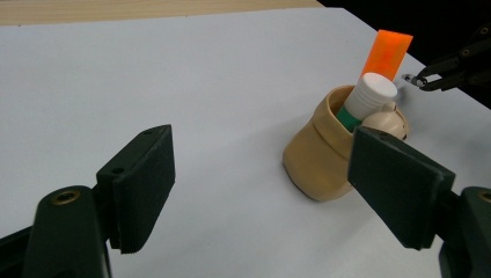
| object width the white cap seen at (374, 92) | 2.2 centimeters |
